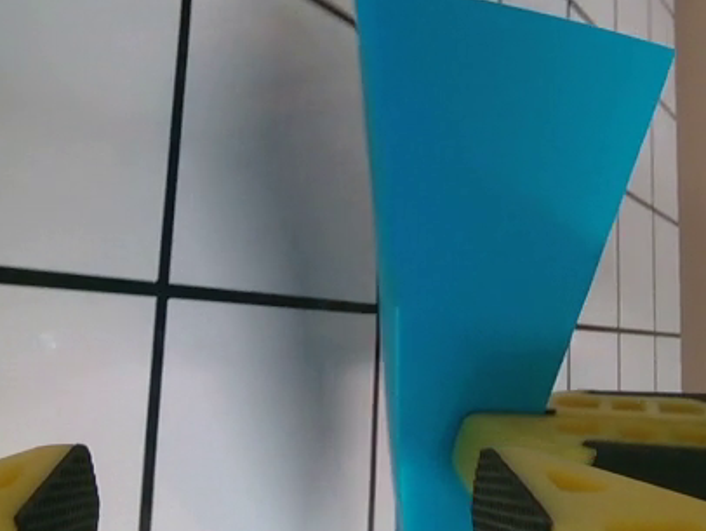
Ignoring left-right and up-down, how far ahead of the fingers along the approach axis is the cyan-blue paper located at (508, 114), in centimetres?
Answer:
8.3 cm
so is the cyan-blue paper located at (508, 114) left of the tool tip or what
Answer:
no
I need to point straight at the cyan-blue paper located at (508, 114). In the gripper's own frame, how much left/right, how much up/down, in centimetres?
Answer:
right by 5.1 cm, then up by 2.6 cm
